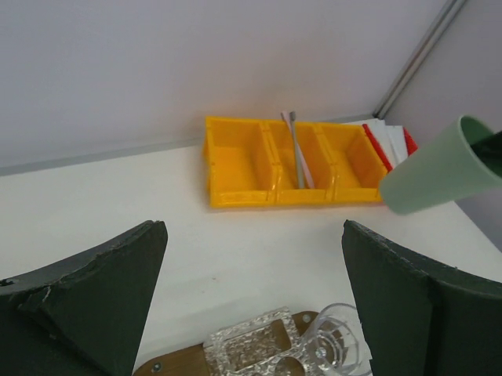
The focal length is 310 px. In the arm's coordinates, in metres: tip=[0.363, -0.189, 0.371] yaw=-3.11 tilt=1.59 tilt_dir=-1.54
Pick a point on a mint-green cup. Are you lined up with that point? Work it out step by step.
Mint-green cup: at (443, 172)
Going straight down, the gripper lands at: (194, 365)
Offset right in the picture ≈ 0.230 m
Offset up in the picture ≈ 0.152 m
Picture right, in the arm's axes = (cos(yaw), sin(yaw)) = (cos(-3.11), sin(-3.11)) = (-1.000, -0.032)
Picture up, in the arm's axes = (-sin(yaw), cos(yaw)) = (0.032, -1.000)
Move = offset right · picture right + offset up · picture up = 0.230 · (-1.000, -0.032) + 0.152 · (0.032, -1.000) = (-0.225, -0.159) m
Target = tip + move = (0.363, -0.189) + (-0.225, -0.159) = (0.138, -0.348) m
Distance to move = √((-0.225)² + (-0.159)²) = 0.276 m
Lined up (within 0.02 m)? 0.276 ≥ 0.02, so no
